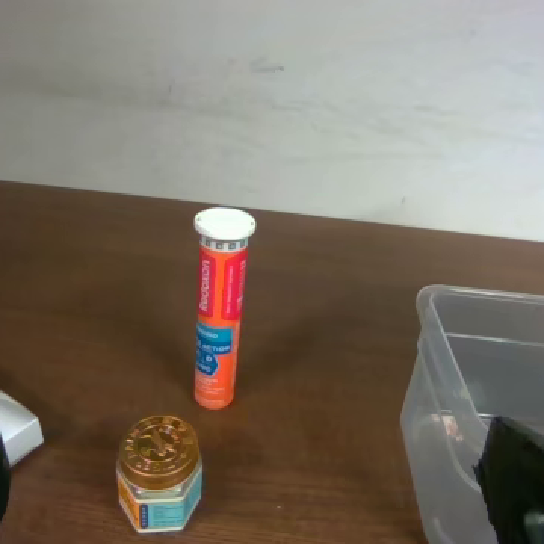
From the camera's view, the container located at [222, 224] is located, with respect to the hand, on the left.
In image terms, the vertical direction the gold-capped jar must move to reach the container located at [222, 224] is up.
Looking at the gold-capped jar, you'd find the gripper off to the right in this shot.
